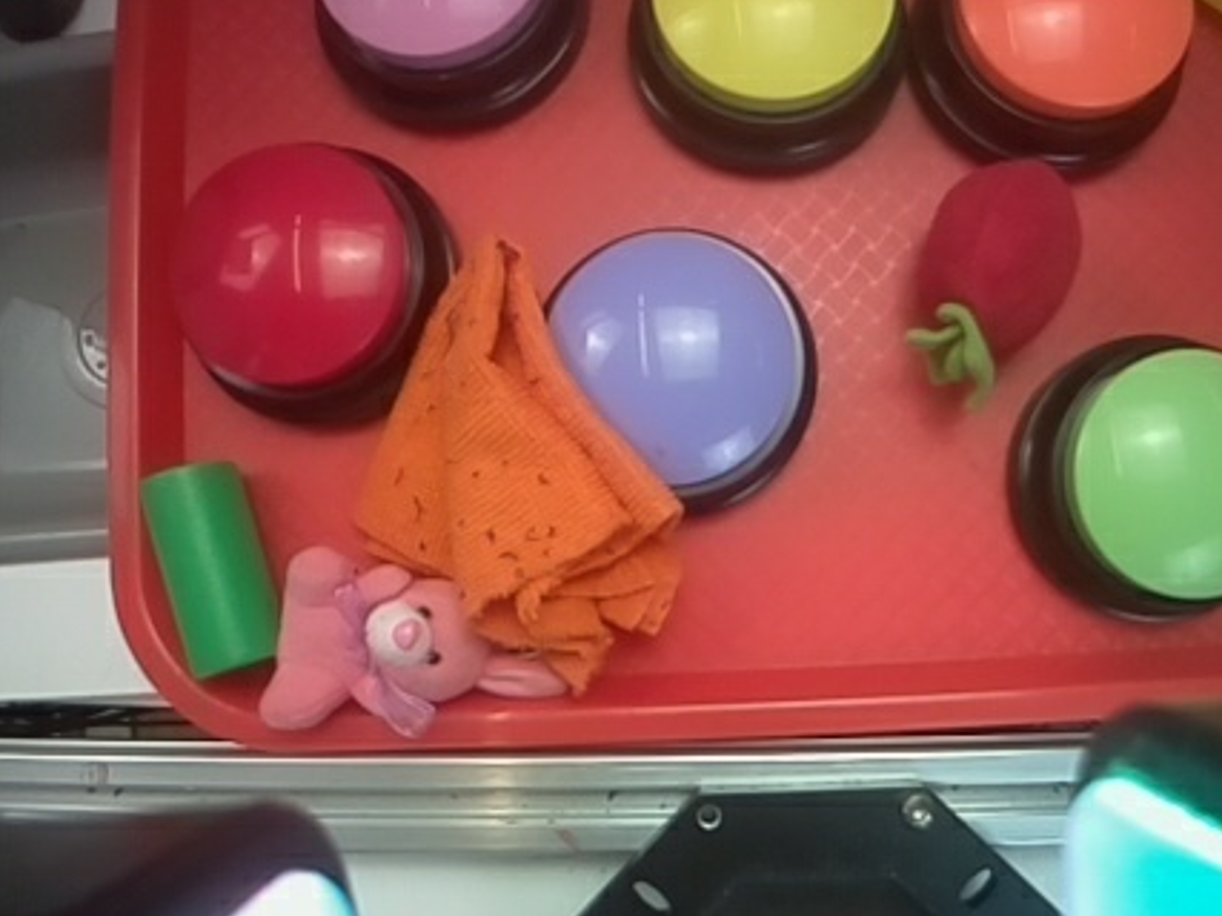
The distance separating the red plush strawberry near (1000, 241) and the red button near (296, 267) is roughly 7.8 inches.
The span of the red plush strawberry from edge to edge is 1.7 inches.
Lengthwise, the red plush strawberry comes in at around 2.4 inches.
The camera depth at the red plush strawberry is 10.1 inches.
